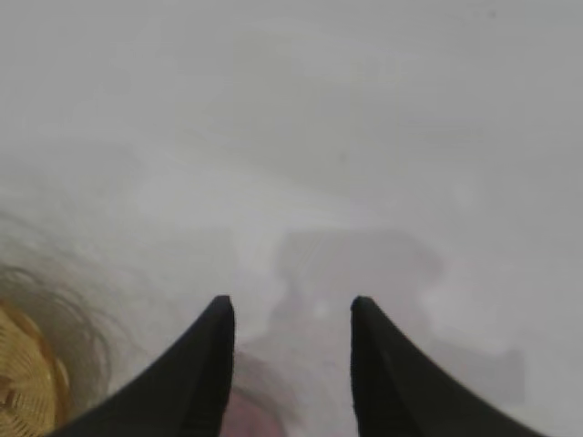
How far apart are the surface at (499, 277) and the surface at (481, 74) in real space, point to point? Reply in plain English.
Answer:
The straight-line distance between the surface at (499, 277) and the surface at (481, 74) is 11.0 cm.
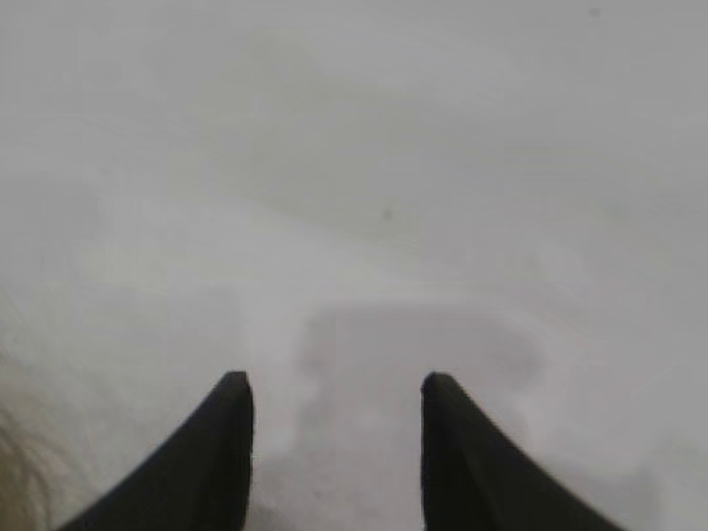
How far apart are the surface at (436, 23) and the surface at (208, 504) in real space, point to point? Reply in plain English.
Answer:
The straight-line distance between the surface at (436, 23) and the surface at (208, 504) is 23.9 cm.
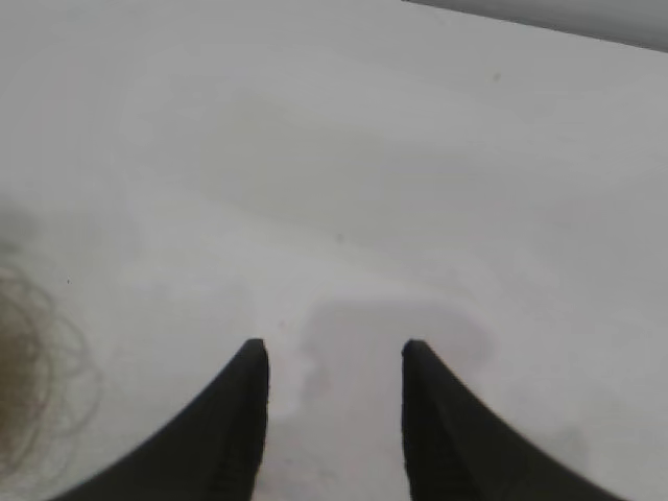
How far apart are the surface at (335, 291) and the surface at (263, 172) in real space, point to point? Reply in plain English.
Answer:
The straight-line distance between the surface at (335, 291) and the surface at (263, 172) is 7.5 cm.
